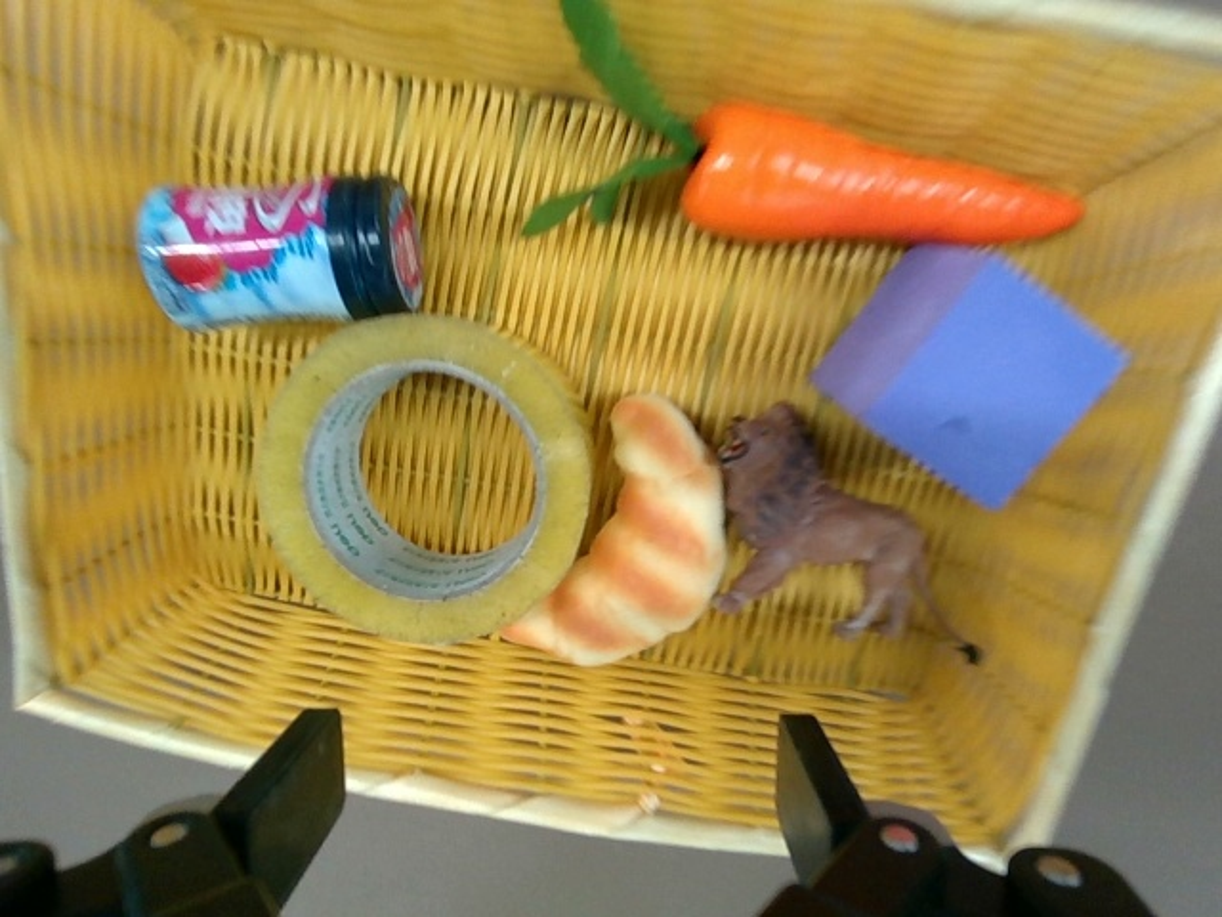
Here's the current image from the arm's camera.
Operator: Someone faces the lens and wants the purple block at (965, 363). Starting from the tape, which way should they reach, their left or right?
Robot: Left
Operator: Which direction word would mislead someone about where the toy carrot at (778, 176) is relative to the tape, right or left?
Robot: Left
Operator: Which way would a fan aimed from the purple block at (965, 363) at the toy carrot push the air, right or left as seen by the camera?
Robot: Left
